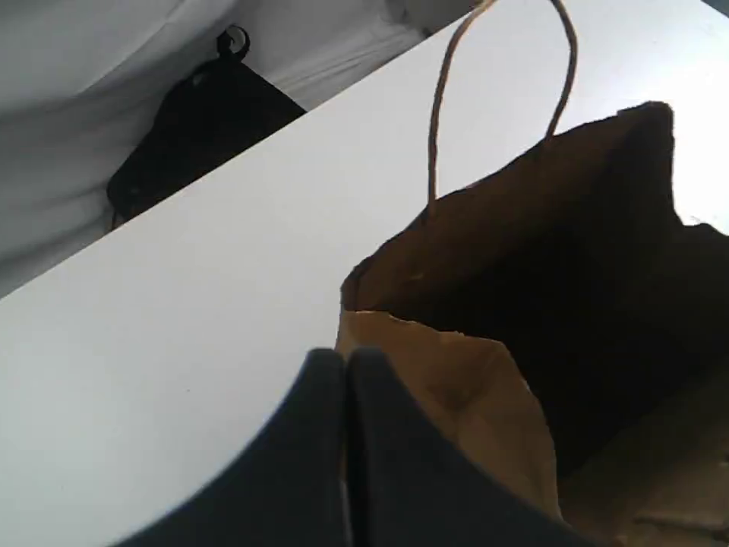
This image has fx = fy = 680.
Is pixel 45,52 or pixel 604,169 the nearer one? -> pixel 604,169
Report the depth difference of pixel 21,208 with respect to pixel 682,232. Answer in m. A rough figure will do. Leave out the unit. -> 0.90
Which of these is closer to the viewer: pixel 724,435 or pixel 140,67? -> pixel 724,435
